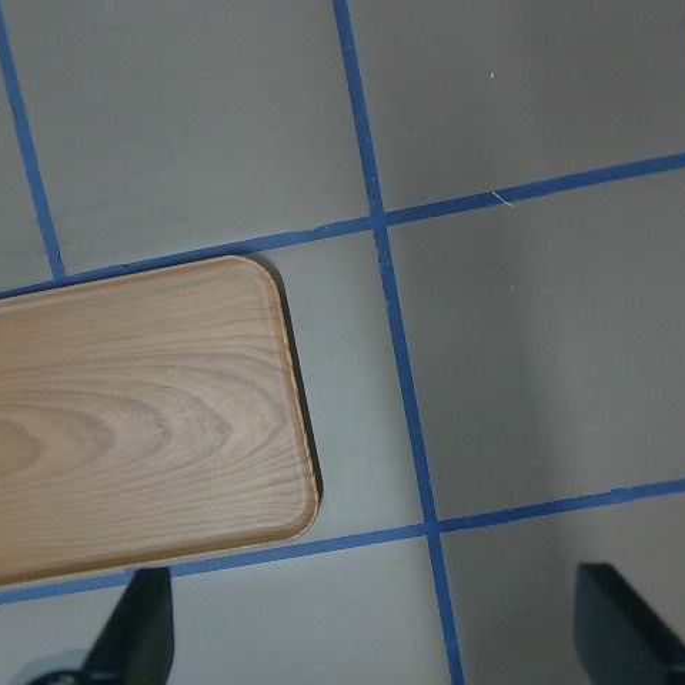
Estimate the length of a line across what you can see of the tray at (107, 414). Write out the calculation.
Physical size ≈ 22.5 cm
Edge pixels: (76, 286), (129, 565)
Apparent size = √((129 - 76)² + (565 - 286)²) = 284 px
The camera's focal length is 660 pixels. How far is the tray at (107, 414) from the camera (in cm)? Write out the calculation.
Distance from the camera = focal length · physical size / apparent size = 660 · 22.5 / 284 = 52.3 cm
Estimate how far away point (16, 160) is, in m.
0.492
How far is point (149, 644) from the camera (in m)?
0.129
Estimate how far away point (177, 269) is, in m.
0.496
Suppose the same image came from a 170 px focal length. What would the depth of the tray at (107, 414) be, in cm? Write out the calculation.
Distance from the camera = focal length · physical size / apparent size = 170 · 22.5 / 284 = 13.5 cm
